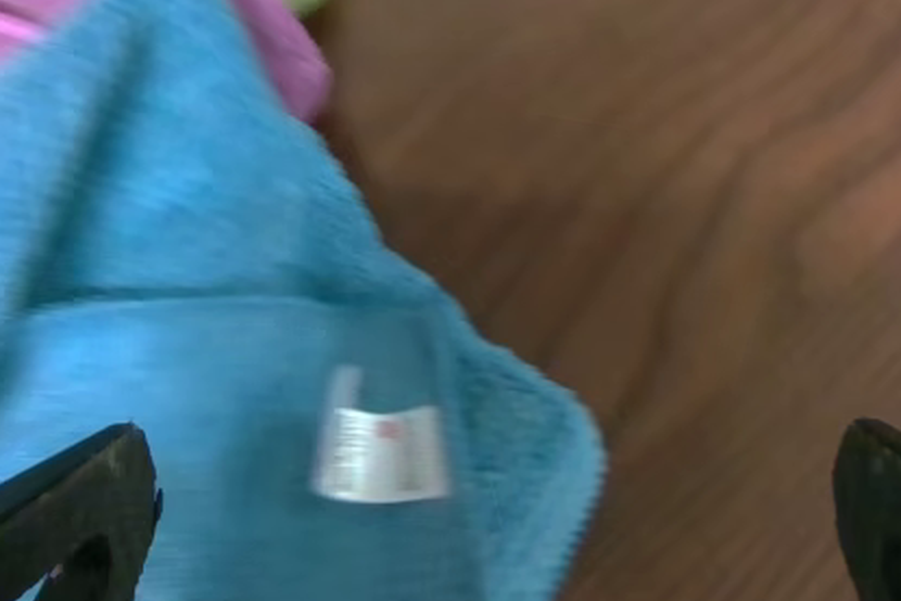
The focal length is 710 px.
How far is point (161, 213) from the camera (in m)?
0.163
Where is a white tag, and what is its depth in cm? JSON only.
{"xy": [383, 465], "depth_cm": 14.2}
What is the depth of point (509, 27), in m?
0.235
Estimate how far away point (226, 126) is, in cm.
17.1
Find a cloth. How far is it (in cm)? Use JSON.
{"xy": [92, 257], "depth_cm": 15.7}
